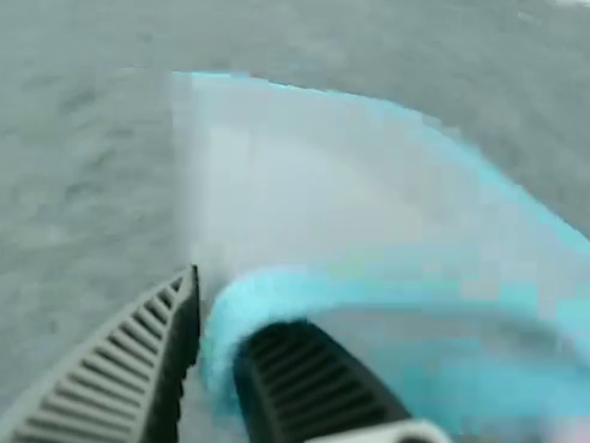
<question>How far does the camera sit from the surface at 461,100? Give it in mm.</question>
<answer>284 millimetres or so.</answer>
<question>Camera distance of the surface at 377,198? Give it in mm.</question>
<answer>Roughly 205 millimetres.</answer>
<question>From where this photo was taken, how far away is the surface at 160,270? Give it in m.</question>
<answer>It's about 0.220 metres away.</answer>
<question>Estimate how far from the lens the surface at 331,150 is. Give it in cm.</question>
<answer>About 21.5 centimetres.</answer>
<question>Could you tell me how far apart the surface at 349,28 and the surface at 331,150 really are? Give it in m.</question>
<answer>Best guess: 0.120 metres.</answer>
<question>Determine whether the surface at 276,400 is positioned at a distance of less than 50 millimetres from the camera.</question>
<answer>No.</answer>
